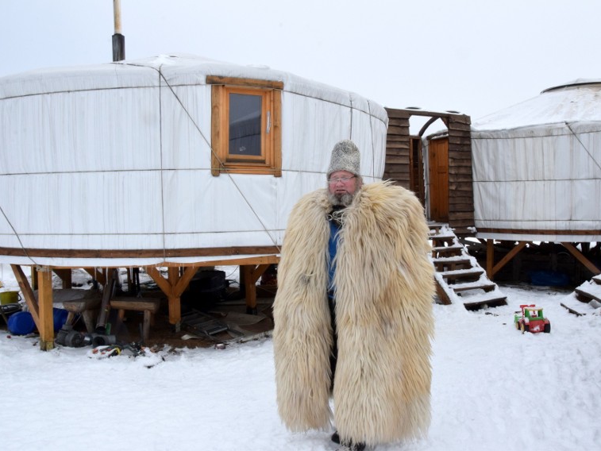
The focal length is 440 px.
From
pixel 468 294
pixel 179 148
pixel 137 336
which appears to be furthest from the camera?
pixel 468 294

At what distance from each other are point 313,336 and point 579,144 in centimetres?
803

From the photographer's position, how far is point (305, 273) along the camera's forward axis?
2520mm

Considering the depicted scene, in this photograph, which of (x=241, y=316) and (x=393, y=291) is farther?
(x=241, y=316)

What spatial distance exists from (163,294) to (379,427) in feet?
22.0

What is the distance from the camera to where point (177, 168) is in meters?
4.76

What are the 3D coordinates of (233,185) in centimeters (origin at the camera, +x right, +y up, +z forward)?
(-73, 44, 488)

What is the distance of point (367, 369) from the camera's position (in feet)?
7.59

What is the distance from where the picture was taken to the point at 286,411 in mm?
2511

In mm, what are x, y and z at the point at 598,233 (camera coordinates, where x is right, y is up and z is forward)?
(5551, -155, 8139)

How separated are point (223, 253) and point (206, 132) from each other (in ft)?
4.34

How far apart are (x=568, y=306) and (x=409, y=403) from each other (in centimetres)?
437

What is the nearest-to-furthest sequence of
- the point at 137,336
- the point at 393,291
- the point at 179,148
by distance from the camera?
the point at 393,291 → the point at 179,148 → the point at 137,336

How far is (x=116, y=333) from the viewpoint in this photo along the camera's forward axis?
5.73m

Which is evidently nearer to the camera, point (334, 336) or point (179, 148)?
point (334, 336)

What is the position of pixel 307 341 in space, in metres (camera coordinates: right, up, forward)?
(0.04, -0.64, 2.47)

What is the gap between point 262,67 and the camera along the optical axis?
492 cm

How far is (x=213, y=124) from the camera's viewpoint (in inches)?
187

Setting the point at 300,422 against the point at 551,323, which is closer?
the point at 300,422

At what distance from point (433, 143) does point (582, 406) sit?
753 cm

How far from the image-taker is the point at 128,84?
4.67 m

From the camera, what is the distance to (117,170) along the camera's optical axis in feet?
15.6

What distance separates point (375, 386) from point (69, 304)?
4.54 m
